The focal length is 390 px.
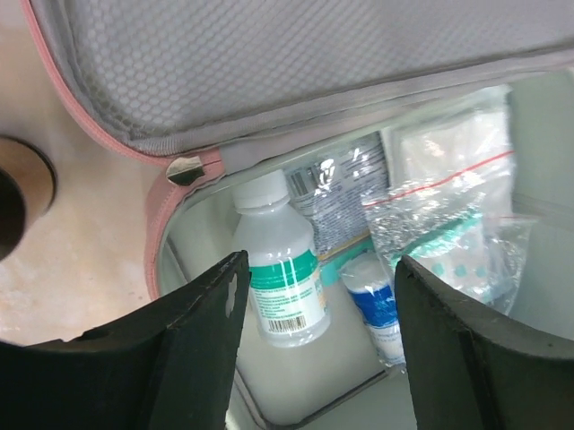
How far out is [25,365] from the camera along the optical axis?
0.04 metres

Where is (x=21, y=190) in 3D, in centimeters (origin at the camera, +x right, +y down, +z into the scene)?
(-9.8, -0.9, 15.1)

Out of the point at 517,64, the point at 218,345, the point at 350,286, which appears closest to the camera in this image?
the point at 218,345

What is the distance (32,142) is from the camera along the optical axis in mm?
198

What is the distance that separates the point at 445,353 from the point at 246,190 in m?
0.14

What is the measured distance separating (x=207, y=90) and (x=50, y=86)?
0.319ft

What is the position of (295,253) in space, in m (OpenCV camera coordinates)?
(0.005, 0.020, 0.203)

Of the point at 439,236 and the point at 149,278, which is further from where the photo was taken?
the point at 439,236

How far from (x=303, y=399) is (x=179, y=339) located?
0.24 metres

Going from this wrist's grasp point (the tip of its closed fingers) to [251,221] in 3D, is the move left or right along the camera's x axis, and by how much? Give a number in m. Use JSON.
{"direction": "left", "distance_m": 0.030}

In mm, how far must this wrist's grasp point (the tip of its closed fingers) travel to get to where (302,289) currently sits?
64

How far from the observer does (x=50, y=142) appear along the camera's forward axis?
7.89 inches

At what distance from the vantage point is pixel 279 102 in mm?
150

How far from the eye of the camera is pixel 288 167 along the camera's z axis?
8.61 inches

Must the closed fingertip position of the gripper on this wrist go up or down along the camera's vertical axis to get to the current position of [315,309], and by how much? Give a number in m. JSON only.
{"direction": "down", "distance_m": 0.034}

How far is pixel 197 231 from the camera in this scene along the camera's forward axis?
0.750 ft

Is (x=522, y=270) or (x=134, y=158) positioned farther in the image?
(x=522, y=270)

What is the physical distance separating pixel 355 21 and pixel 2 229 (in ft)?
0.50

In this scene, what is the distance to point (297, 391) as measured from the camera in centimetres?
28.5

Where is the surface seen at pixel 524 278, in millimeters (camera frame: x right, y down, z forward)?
(194, 52, 300)

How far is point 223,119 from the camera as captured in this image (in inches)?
5.79

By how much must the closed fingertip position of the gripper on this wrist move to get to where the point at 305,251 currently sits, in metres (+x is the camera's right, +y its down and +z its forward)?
(-0.002, 0.000, 0.057)

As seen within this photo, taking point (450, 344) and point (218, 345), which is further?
point (218, 345)

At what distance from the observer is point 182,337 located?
0.271ft

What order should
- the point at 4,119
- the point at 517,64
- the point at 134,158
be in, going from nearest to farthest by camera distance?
the point at 134,158 → the point at 517,64 → the point at 4,119

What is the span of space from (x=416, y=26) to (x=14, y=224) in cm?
17.5

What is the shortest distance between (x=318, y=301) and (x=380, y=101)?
0.379 ft
